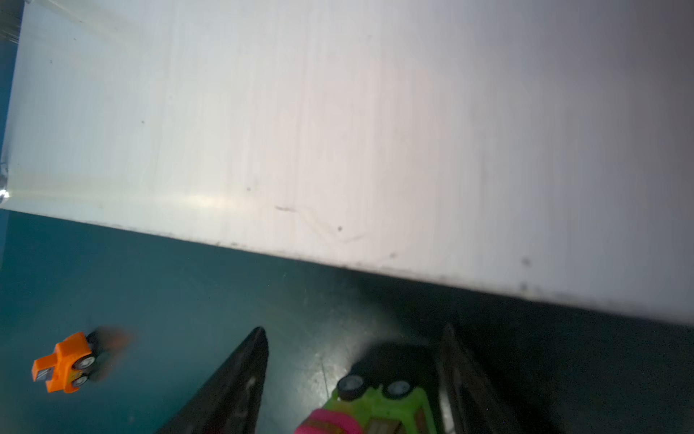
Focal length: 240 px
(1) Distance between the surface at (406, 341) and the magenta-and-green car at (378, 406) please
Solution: 1.0 in
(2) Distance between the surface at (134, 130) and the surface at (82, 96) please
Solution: 3.0 in
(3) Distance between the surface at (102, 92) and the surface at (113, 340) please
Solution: 8.9 in
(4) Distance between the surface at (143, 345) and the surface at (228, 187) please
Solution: 8.9 in
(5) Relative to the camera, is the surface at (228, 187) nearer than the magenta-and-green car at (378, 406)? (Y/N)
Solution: Y
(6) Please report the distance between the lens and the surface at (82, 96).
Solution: 5.4 in
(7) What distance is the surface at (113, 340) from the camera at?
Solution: 9.0 in
